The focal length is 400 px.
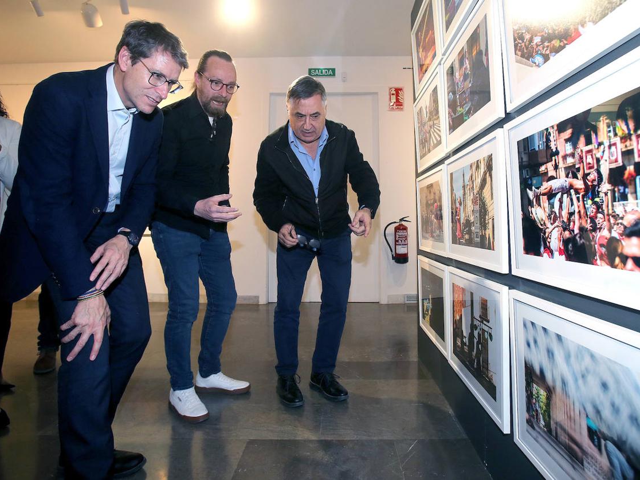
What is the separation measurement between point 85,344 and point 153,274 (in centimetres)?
421

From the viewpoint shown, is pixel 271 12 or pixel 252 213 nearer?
pixel 271 12

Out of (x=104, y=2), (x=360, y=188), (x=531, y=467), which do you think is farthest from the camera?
(x=104, y=2)

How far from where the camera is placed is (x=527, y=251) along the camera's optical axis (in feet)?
3.67

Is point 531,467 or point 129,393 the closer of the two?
point 531,467

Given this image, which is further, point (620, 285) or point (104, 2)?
point (104, 2)

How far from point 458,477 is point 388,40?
441cm

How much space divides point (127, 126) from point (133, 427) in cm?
135

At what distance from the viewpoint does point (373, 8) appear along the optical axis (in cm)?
396

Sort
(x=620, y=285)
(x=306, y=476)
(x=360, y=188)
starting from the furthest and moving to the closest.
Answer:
(x=360, y=188)
(x=306, y=476)
(x=620, y=285)

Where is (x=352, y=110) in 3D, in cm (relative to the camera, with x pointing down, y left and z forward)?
(-161, -41, 500)

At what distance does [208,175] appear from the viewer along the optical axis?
203 cm

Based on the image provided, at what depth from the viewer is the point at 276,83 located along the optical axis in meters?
4.98

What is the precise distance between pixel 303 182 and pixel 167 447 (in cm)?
134

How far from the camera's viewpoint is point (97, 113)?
1.21 meters

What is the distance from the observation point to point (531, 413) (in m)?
1.12

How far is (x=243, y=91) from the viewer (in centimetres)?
497

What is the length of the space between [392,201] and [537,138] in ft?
12.8

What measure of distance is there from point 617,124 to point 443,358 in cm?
163

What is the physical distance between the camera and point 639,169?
0.70 m

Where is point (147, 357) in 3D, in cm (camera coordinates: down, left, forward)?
(84, 123, 290)

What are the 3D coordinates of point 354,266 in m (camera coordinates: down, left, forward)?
(0.33, -0.43, 5.04)

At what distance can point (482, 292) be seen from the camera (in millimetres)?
1462
